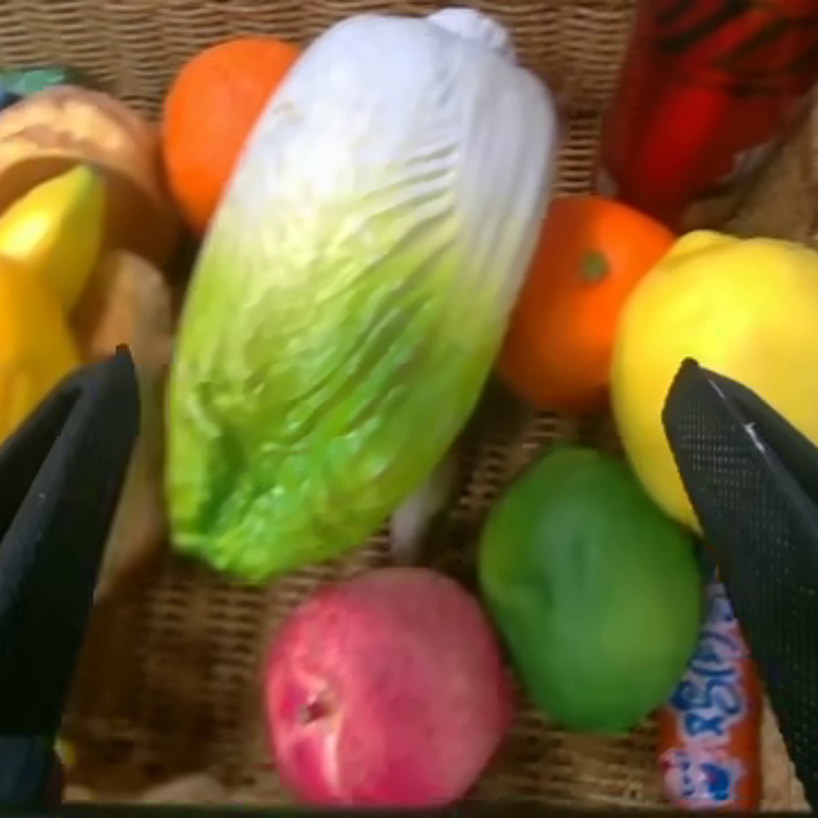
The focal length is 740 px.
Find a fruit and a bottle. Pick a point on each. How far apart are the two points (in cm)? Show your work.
Fruit: at (385, 694), depth ≈ 19.2 cm
Bottle: at (728, 57), depth ≈ 20.6 cm
Gap across the image ≈ 19.9 cm
Depth gap = 20.6 − 19.2 = 1.4 cm
Distance = √(gap across the image² + depth gap²) = √(19.9² + 1.4²) = 19.9 cm
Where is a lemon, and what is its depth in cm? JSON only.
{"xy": [744, 305], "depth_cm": 18.7}
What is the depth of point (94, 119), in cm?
26.5
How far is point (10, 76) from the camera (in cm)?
33.5
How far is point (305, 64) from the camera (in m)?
0.212
